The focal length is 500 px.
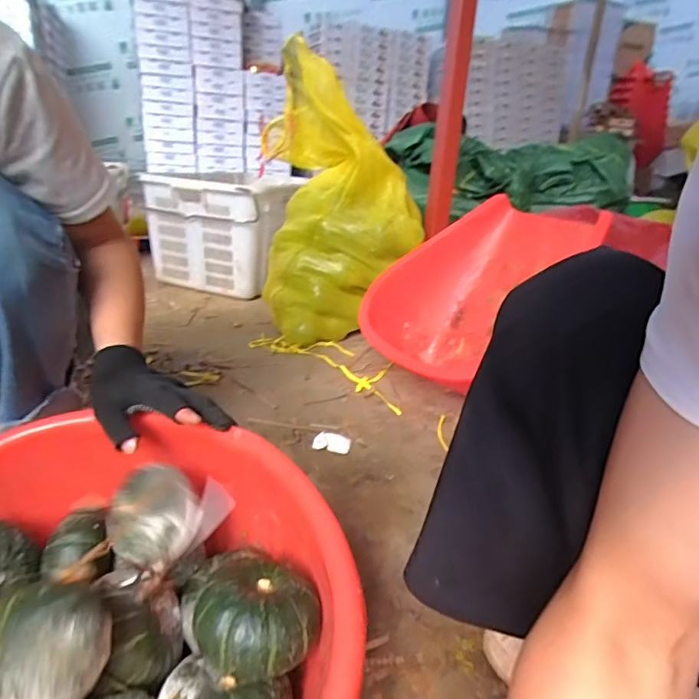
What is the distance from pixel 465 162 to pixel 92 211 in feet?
5.000

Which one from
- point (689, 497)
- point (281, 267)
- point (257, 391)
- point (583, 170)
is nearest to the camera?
point (689, 497)

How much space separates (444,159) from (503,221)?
0.853ft

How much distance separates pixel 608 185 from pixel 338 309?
1502 millimetres

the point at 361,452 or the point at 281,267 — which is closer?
the point at 361,452

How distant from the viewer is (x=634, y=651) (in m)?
0.229

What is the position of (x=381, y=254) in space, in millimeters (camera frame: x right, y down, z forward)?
(77, -230, 1200)

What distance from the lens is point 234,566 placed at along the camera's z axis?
43.2 centimetres

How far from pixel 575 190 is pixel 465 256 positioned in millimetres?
1232

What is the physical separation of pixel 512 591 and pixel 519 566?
22 millimetres

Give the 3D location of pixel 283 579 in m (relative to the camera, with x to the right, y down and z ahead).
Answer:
(-0.056, 0.197, 0.427)

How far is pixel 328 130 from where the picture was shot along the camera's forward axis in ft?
3.828

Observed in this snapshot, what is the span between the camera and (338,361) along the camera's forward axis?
114.5 cm

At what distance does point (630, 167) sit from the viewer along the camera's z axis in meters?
2.092

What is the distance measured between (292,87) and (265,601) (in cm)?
104.6

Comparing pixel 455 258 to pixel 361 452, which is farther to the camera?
pixel 455 258

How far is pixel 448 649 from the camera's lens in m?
0.510

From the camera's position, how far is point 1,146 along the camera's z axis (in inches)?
19.44

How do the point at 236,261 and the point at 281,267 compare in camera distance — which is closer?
the point at 281,267

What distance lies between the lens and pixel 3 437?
508 mm

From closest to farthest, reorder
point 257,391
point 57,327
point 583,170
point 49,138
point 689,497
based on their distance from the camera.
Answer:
point 689,497 → point 49,138 → point 57,327 → point 257,391 → point 583,170

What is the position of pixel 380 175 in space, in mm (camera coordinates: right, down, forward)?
(71, -398, 1136)

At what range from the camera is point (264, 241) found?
1.463m
